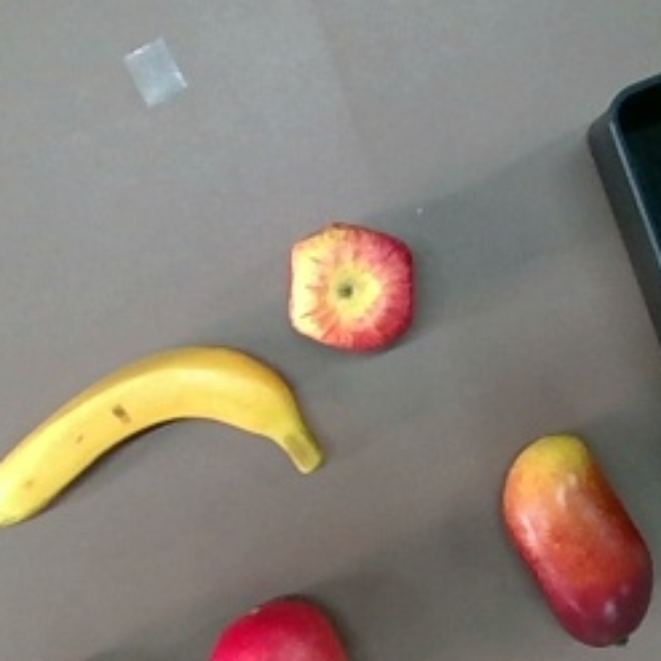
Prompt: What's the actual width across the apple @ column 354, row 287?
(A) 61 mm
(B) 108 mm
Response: (A)

